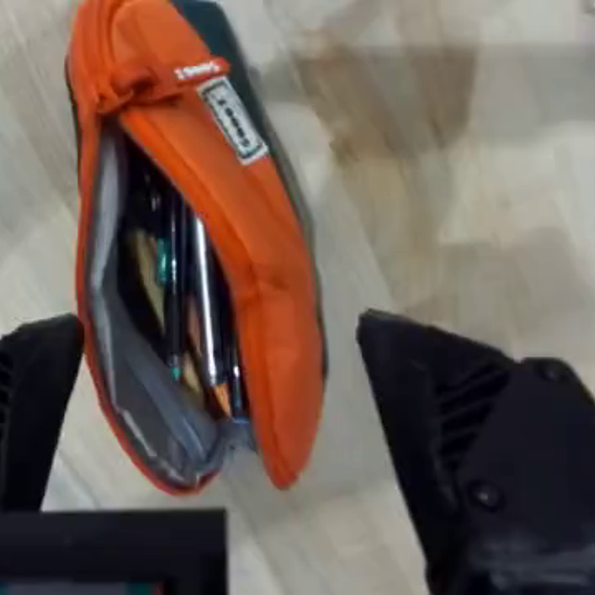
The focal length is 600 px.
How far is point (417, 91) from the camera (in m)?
0.274
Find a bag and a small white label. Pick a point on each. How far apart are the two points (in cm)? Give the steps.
Bag: pixel (179, 151), depth ~ 21.3 cm
Small white label: pixel (218, 96), depth ~ 24.5 cm
Gap across the image ~ 3.3 cm
Depth gap = 24.5 - 21.3 = 3.2 cm
Straight-line distance = sqrt(gap across the image**2 + depth gap**2) = sqrt(3.3**2 + 3.2**2) = 4.6 cm
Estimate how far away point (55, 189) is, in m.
0.317
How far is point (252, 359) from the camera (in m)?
0.252
